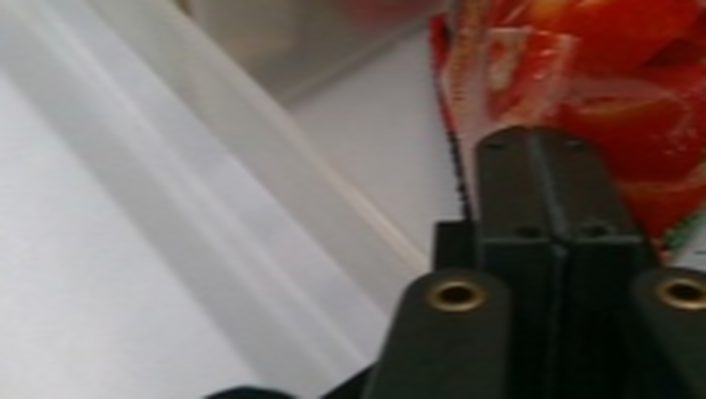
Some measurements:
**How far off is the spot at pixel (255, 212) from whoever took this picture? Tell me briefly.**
The camera is 7.1 inches from the spot at pixel (255, 212).

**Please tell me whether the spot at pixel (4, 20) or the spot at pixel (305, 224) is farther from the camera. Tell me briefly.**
The spot at pixel (4, 20) is deeper.

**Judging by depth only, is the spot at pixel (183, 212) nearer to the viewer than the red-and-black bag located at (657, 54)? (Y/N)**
N

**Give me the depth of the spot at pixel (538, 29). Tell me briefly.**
Roughly 4.0 inches from the viewpoint.

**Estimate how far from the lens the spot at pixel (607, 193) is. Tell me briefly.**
Looks like 3.2 inches.

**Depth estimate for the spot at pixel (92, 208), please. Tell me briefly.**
About 7.2 inches.

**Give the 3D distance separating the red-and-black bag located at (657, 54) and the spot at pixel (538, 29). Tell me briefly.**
It comes to 0.8 inches.

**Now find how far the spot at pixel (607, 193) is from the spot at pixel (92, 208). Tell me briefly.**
Somewhere around 5.4 inches.

